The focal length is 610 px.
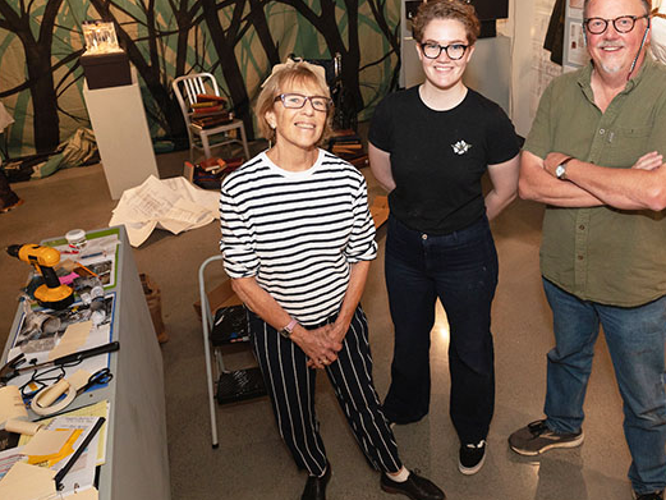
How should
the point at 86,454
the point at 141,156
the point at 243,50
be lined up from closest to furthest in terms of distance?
the point at 86,454 < the point at 141,156 < the point at 243,50

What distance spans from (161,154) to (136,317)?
4.40 metres

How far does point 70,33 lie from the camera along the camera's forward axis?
6.05 m

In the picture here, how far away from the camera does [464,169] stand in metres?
1.80

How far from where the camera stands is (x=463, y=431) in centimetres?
231

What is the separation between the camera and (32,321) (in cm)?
212

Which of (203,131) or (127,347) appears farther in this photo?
(203,131)

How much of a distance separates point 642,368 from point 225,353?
6.88 ft

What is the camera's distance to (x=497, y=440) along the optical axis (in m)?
2.52

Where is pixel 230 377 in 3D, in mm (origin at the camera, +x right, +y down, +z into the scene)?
(-457, 581, 2887)

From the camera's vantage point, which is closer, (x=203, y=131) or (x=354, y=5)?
(x=203, y=131)

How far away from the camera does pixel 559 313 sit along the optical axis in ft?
6.70

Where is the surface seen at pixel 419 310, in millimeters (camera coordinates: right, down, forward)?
(303, 207, 2102)

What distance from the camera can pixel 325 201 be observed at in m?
1.74

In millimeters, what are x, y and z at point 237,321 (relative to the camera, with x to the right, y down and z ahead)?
(-431, 326, 2894)

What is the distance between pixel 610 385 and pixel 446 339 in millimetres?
825

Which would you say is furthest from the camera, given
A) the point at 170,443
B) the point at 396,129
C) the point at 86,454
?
the point at 170,443

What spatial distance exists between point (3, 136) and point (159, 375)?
4.38m

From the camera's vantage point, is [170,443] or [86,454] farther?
[170,443]

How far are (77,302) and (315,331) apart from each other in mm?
875

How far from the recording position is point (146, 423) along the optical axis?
7.11ft

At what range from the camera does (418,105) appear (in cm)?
182

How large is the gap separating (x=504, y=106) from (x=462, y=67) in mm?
3858
